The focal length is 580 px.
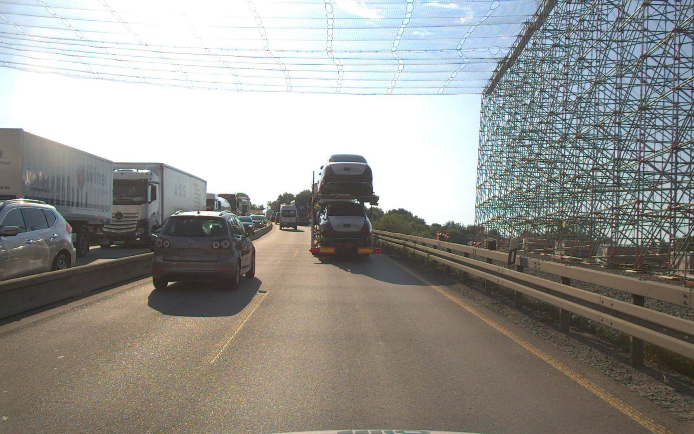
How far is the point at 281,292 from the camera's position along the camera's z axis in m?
11.9

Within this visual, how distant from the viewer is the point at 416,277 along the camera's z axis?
15398 millimetres

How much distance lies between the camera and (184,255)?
1100 cm

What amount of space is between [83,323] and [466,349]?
5337 mm

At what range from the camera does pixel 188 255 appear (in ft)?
36.1

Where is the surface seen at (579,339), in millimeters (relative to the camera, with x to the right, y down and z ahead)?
(2966, 1564, 7620)

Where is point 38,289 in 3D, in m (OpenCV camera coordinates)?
(-5.08, 1.17, 9.43)

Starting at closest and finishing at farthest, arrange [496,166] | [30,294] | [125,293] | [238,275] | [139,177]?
[30,294]
[125,293]
[238,275]
[139,177]
[496,166]

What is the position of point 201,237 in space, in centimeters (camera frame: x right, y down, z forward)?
(-285, 44, 1100)

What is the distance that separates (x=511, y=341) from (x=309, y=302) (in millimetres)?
4274

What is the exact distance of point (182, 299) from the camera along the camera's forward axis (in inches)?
414

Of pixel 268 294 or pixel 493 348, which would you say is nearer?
pixel 493 348

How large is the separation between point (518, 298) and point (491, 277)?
2.94 ft

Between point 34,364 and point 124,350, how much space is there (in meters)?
0.94

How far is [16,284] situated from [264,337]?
4100mm

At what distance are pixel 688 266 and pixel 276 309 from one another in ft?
56.4

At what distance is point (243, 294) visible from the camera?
11.3 metres

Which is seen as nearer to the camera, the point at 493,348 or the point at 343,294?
the point at 493,348

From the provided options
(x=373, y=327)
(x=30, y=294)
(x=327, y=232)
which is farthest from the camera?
(x=327, y=232)

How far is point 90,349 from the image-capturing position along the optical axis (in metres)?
6.58

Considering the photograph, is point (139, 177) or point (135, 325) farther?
point (139, 177)

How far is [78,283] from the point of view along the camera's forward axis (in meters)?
10.9

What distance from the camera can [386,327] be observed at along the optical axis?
8218 millimetres
